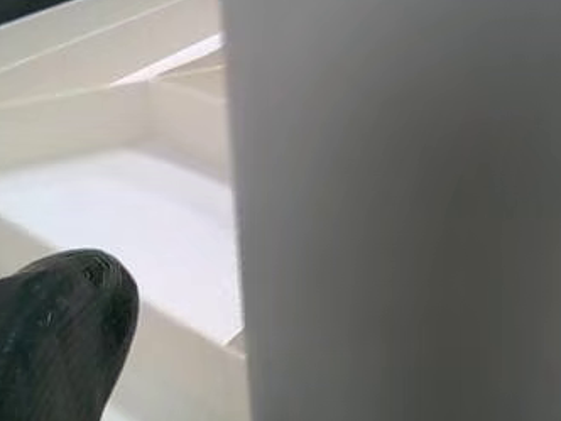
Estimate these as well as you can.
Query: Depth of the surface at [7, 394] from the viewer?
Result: 6.3 cm
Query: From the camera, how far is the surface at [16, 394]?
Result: 6.3 cm
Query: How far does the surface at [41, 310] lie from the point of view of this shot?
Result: 7.2 cm
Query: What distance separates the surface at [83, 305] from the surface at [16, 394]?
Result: 1.7 cm
